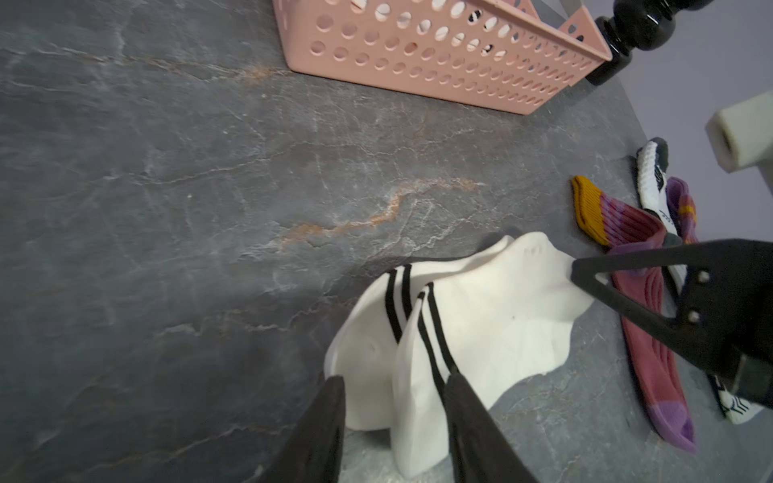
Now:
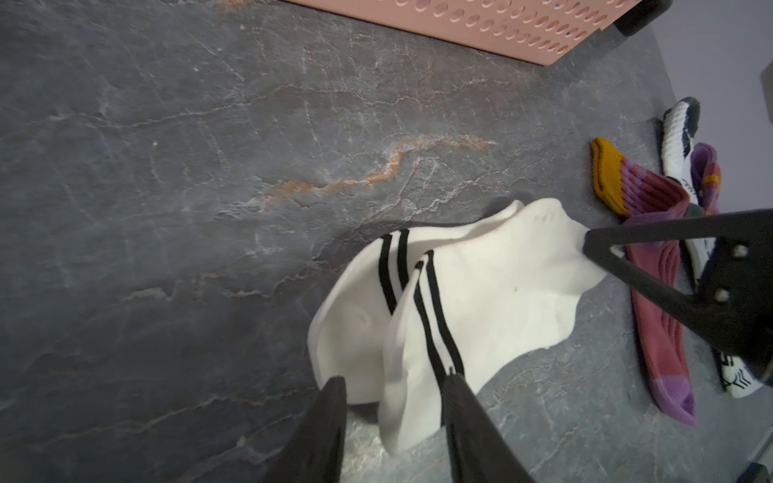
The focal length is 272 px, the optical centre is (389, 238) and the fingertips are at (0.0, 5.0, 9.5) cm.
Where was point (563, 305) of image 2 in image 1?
[558, 332]
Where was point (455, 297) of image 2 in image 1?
[456, 325]
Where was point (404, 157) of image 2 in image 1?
[403, 200]
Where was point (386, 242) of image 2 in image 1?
[392, 276]
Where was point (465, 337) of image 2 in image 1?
[467, 364]
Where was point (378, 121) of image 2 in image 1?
[379, 169]
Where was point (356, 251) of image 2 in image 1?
[364, 286]
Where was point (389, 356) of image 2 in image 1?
[397, 382]
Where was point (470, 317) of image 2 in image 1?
[471, 345]
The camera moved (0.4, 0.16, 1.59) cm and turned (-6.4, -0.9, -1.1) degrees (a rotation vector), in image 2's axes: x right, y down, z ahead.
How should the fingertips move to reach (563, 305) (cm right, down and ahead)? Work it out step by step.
Match in image 1: (558, 332)
Lens distortion: small
Without the rotation = (558, 332) rotated by (6.4, 0.9, 1.1) degrees = (557, 303)
Shift in x = 557 - 563 = -6 px, too small to triangulate
Depth ≈ 19.2 cm
Right of the camera ≈ 12.3 cm
Down from the camera ≈ 4.4 cm
Offset = (right, down, depth) - fingertips = (12.3, 4.4, 19.2) - (0.0, 5.0, 9.5) = (12.3, -0.6, 9.7) cm
Between the fingers? no
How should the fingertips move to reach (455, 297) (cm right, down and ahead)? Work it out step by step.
Match in image 1: (456, 325)
Lens distortion: small
Without the rotation = (456, 325) rotated by (6.4, 0.9, 1.1) degrees = (457, 294)
Shift in y = 294 - 297 = -3 px, too small to triangulate
Depth ≈ 15.4 cm
Right of the camera ≈ 3.8 cm
Down from the camera ≈ 3.1 cm
Offset = (right, down, depth) - fingertips = (3.8, 3.1, 15.4) - (0.0, 5.0, 9.5) = (3.8, -1.9, 5.9) cm
Between the fingers? no
